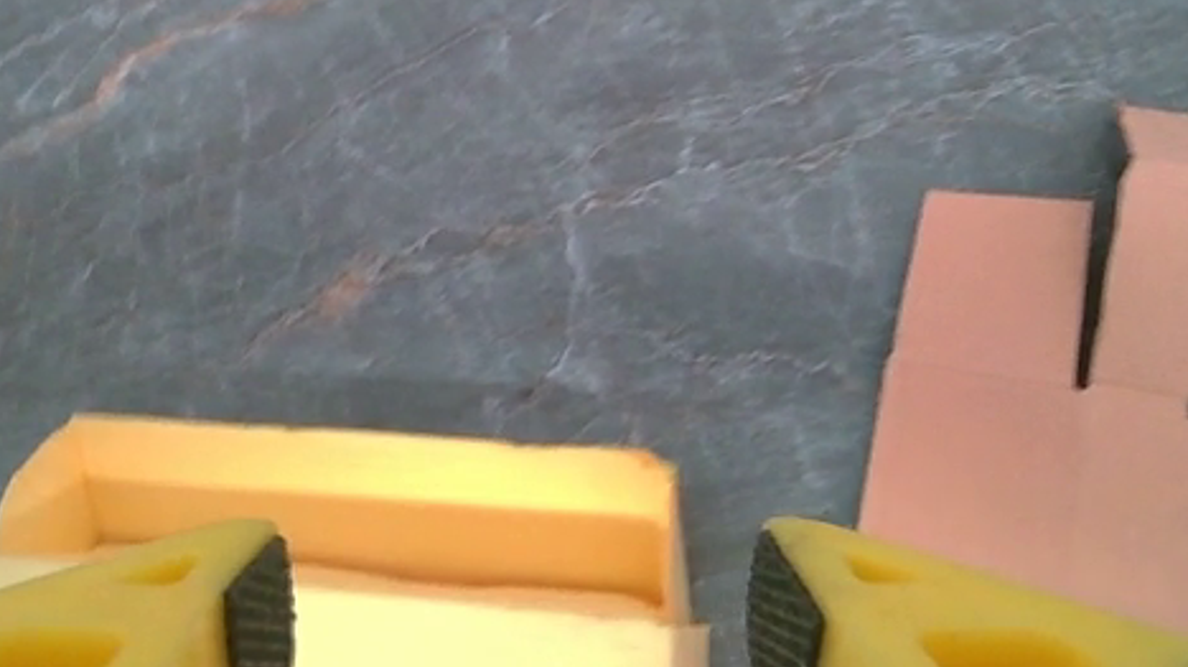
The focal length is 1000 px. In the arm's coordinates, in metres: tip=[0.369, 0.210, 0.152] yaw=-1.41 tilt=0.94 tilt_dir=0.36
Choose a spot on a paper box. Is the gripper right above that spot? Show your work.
Paper box: at (502, 645)
Where the gripper would land: (658, 615)
Gap right in the picture ≈ -0.028 m
Gap up in the picture ≈ -0.005 m
Picture right, in the arm's axes = (cos(yaw), sin(yaw)) = (cos(-1.41), sin(-1.41)) = (0.160, -0.987)
Picture up, in the arm's axes = (-sin(yaw), cos(yaw)) = (0.987, 0.160)
Move = gap right × picture right + gap up × picture up = -0.028 × (0.160, -0.987) + (-0.005) × (0.987, 0.160) = (-0.009, 0.027) m
Goal = tip + move = (0.369, 0.210) + (-0.009, 0.027) = (0.360, 0.237) m
Distance to move = √((-0.009)² + 0.027²) = 0.028 m
Lined up (within 0.02 m)? 0.028 ≥ 0.02, so no
